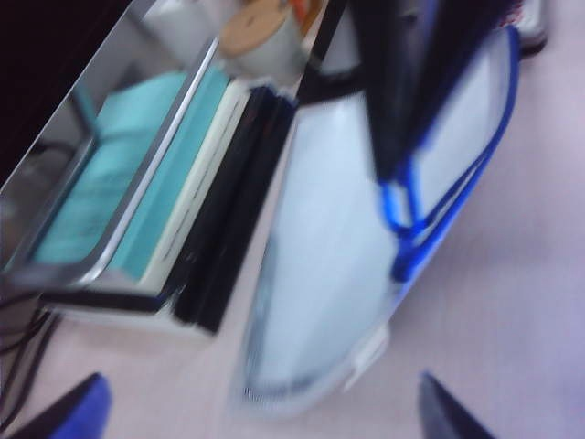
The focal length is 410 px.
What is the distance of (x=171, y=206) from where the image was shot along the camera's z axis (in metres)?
0.387

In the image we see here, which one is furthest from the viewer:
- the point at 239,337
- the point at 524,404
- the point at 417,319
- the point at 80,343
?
the point at 80,343

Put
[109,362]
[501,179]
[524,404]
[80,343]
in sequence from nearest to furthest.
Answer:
[524,404], [501,179], [109,362], [80,343]

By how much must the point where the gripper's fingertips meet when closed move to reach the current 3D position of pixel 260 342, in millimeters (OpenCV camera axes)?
(-24, 64, 251)

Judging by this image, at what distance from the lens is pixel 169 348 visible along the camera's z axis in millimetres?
388

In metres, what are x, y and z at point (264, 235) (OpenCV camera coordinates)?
(-0.036, 0.015, 0.413)

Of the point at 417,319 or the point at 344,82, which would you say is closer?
the point at 417,319

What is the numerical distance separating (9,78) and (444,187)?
0.362 m

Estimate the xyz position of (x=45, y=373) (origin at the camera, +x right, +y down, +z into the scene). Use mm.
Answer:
(-275, 165, 448)

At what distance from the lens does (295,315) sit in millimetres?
346

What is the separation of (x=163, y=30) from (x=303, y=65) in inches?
8.22

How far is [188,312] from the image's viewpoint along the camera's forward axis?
36.0 centimetres

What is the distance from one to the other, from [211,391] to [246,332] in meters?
0.054

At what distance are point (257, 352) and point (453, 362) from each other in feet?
0.505

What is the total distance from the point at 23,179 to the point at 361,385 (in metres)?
0.401

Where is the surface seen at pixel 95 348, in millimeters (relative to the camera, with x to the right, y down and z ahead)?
(-213, 133, 434)

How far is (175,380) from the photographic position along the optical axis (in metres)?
0.365

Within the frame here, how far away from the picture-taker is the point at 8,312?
45.7 cm

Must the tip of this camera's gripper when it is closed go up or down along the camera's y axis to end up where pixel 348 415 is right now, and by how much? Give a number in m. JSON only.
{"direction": "down", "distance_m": 0.095}

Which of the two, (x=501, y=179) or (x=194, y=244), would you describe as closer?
(x=501, y=179)

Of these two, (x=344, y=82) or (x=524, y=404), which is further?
(x=344, y=82)

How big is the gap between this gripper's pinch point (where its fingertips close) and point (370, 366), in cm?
21.8

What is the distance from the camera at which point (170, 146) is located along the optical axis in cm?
40.6

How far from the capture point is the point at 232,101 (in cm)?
46.6

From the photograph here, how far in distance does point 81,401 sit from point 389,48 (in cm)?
9.4

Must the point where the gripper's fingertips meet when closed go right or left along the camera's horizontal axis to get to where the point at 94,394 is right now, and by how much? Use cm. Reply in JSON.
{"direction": "left", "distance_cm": 3.4}

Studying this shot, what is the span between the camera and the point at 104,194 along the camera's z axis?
1.332 ft
